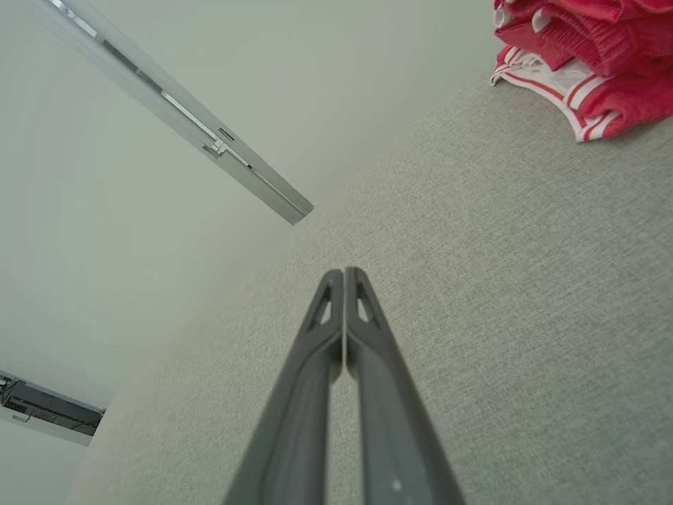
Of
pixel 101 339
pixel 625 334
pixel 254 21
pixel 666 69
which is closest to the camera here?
pixel 625 334

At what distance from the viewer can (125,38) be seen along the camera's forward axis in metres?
0.592

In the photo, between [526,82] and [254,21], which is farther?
[254,21]

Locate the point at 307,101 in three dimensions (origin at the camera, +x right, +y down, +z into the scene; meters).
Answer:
(-0.058, -0.299, 0.682)

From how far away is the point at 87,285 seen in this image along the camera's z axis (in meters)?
0.880

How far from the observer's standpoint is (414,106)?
704 mm

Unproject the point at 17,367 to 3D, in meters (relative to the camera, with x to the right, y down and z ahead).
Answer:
(-0.985, 0.355, 1.022)

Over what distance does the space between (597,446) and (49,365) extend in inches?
53.37

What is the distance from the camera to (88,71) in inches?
24.14

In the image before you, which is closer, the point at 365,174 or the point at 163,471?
the point at 163,471

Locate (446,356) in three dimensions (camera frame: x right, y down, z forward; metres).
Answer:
(0.061, 0.058, 0.193)

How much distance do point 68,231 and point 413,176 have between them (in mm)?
841

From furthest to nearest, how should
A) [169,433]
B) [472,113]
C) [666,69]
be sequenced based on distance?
[169,433]
[472,113]
[666,69]

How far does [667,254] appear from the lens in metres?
0.149

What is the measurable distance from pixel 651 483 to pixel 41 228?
104.5cm

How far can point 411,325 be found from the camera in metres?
0.221

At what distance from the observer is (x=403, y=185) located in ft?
1.070

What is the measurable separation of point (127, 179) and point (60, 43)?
0.870 feet

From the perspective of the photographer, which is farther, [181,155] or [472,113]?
[181,155]

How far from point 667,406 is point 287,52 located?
0.693 m

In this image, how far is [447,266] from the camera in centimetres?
22.8

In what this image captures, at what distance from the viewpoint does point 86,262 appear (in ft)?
2.759

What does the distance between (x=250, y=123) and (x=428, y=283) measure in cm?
59.2
